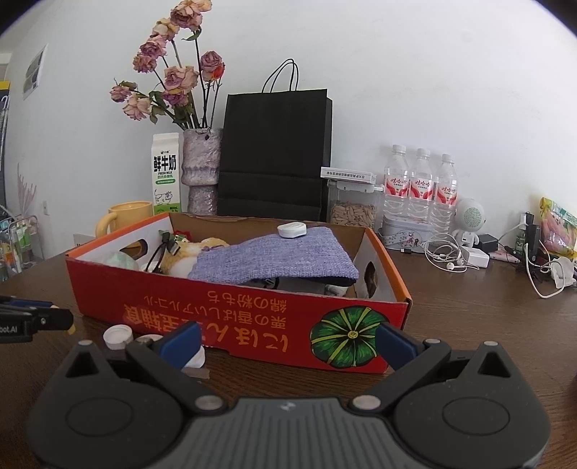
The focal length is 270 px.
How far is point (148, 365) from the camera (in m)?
0.068
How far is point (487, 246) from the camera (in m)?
0.532
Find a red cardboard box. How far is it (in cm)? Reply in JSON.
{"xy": [299, 329], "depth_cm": 19.1}
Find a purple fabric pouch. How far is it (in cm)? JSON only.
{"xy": [315, 254], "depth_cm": 23.1}
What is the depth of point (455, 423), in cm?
4.2
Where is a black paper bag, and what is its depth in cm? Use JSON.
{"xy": [275, 149], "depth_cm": 56.1}
